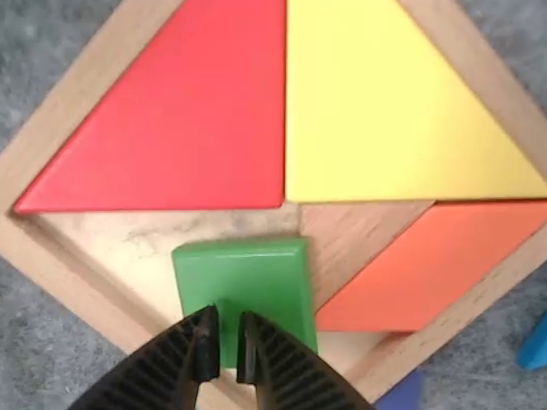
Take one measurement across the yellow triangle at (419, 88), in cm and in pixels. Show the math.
True size ≈ 4.0 cm
Edge pixels: (419, 28), (419, 198)
Apparent size = 198 − 28 = 170 px
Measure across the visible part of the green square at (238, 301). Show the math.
True size ≈ 3.6 cm
Edge pixels: (181, 309), (311, 292)
Apparent size = √((311 − 181)² + (309 − 292)²) = 131 px
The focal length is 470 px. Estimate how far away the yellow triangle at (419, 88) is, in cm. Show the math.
Depth = focal length × true size / apparent size = 470 × 4.0 / 170 = 11.1 cm
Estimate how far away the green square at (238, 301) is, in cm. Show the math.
Depth = focal length × true size / apparent size = 470 × 3.6 / 131 = 12.9 cm
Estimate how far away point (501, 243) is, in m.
0.12
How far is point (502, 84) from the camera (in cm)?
11.4
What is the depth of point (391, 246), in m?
0.12
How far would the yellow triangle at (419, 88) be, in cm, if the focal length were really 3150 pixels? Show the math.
Depth = focal length × true size / apparent size = 3150 × 4.0 / 170 = 74.1 cm
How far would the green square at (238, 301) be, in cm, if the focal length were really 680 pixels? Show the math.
Depth = focal length × true size / apparent size = 680 × 3.6 / 131 = 18.7 cm
